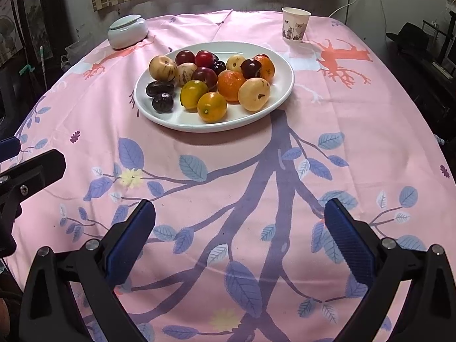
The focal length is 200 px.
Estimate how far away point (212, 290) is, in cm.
14.2
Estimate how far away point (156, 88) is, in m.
0.277
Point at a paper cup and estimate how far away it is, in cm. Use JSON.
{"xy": [296, 18], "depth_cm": 40.2}
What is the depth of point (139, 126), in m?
0.273
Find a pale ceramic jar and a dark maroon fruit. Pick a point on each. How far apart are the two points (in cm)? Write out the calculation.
Pale ceramic jar: at (128, 30), depth ≈ 47.7 cm
Dark maroon fruit: at (252, 66), depth ≈ 27.6 cm
Difference in the image plane ≈ 42.4 cm
Depth difference = 47.7 - 27.6 = 20.1 cm
Total distance = √(difference in the image plane² + depth difference²) = √(42.4² + 20.1²) = 46.9 cm
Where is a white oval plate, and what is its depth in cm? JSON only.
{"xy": [235, 121], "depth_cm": 22.9}
